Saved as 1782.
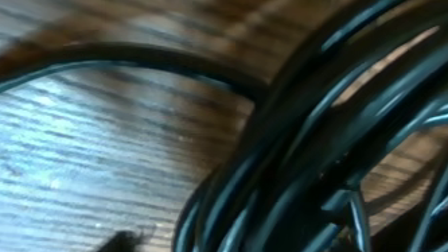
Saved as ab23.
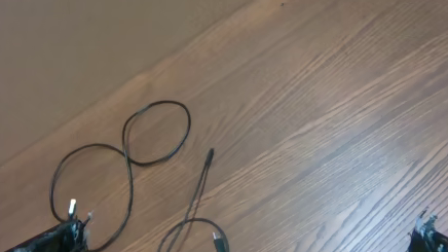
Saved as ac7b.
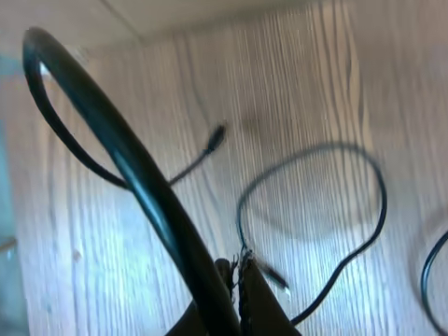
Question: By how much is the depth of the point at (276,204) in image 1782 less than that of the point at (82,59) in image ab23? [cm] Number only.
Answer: 66.7

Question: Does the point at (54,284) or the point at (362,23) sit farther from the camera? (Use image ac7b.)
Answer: point at (54,284)

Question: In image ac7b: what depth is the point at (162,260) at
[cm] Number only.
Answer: 34.9

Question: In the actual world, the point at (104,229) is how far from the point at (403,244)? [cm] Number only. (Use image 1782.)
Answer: 8.5

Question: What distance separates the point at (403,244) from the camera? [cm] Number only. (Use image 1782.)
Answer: 12.4

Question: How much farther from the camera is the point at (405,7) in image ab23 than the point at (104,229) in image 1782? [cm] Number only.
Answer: 52.2

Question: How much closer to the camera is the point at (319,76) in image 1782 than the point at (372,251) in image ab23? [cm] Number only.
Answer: 38.9

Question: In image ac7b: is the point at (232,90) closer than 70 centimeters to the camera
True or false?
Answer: true

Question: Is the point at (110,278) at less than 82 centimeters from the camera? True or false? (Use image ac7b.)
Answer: true

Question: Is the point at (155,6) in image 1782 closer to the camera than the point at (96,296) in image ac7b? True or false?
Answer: true

